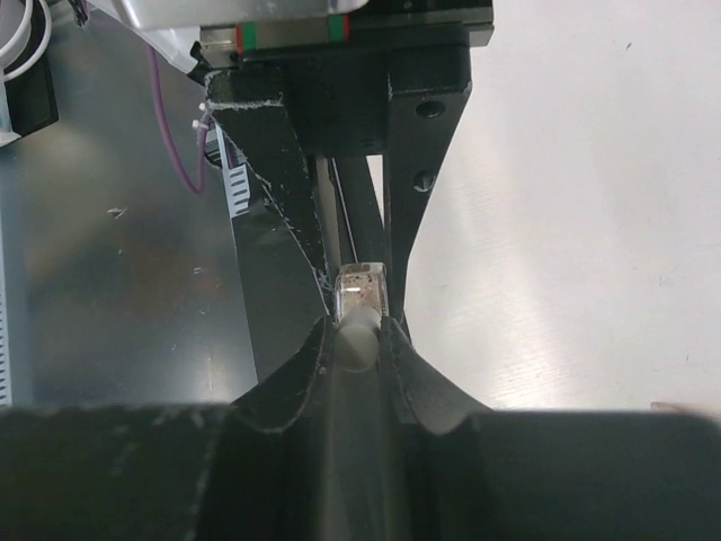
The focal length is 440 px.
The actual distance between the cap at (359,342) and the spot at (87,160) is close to 576 mm.
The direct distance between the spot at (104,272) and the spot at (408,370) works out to 545 mm.
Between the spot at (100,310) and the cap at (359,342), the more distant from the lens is the spot at (100,310).
